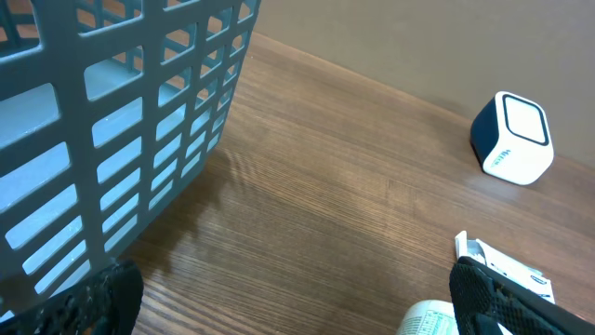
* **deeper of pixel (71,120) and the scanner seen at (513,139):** The scanner seen at (513,139).
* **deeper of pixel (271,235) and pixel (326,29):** Pixel (326,29).
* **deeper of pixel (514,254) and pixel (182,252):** Pixel (514,254).
